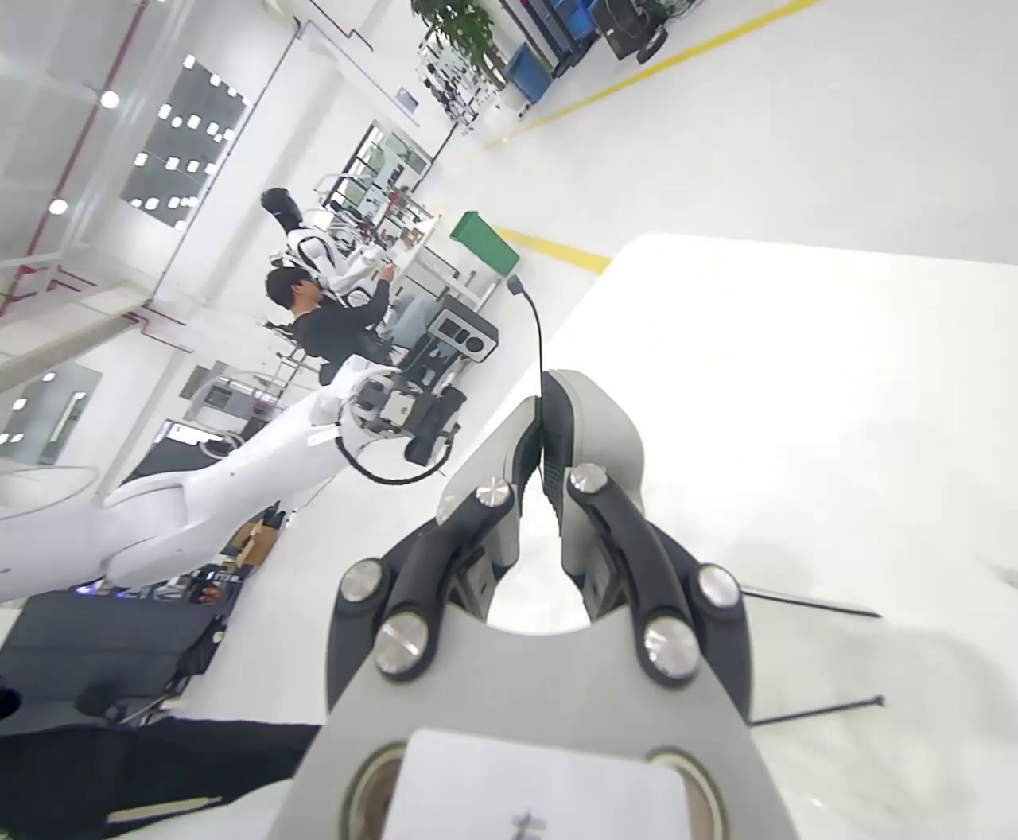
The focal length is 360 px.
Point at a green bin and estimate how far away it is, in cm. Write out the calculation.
Pixel: (472, 231)
Edge pixels: (459, 221), (515, 264)
Apparent span = √((515 − 459)² + (264 − 221)²) = 71 px
Physical span ≈ 48.7 cm
Depth = focal length × physical span / apparent span = 360 × 48.7 / 71 = 246.9 cm
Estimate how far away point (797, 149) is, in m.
1.343
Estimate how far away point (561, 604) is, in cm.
35.6
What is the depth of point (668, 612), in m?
0.061
